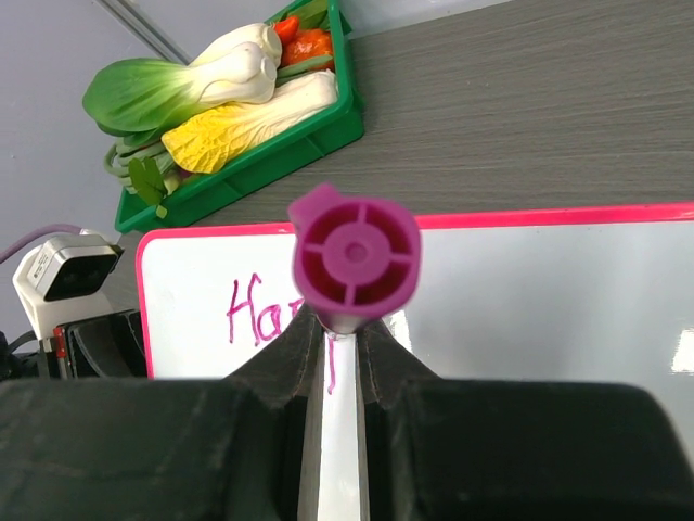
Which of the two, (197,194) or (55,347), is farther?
(197,194)

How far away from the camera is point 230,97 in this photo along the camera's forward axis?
0.45 meters

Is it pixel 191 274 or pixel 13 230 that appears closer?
pixel 191 274

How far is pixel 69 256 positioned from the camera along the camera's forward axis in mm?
274

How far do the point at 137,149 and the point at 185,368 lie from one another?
379mm

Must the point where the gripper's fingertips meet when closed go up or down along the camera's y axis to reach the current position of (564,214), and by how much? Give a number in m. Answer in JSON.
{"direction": "up", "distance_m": 0.034}

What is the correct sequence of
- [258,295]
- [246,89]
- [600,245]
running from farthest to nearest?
[246,89] > [258,295] > [600,245]

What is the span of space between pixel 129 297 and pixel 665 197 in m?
0.61

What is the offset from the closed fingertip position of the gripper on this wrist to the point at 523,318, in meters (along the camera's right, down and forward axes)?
(0.067, 0.004, 0.007)

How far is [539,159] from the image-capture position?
35.6cm

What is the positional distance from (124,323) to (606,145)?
0.39 m

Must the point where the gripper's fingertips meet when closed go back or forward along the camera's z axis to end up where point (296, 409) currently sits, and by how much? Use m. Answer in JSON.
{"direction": "back", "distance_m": 0.091}

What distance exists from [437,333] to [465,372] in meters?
0.02

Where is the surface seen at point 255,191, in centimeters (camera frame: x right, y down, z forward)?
(-11.8, -8.7, 53.7)

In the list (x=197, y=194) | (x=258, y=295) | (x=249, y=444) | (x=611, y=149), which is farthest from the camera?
(x=197, y=194)

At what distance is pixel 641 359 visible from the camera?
137 millimetres

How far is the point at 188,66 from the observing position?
1.504ft

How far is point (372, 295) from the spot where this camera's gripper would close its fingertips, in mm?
97

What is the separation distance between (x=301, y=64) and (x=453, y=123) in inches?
7.33

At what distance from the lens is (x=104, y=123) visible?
48.5 centimetres

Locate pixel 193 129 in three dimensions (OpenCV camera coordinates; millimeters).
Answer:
(-171, -144, 466)

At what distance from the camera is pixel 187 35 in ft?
2.40

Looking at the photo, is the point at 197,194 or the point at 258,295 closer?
the point at 258,295

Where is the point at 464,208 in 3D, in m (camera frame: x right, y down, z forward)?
(0.102, -0.045, 0.374)

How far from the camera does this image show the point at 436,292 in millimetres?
174

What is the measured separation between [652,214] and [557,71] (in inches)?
12.13

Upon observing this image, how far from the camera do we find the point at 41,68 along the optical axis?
24.49 inches
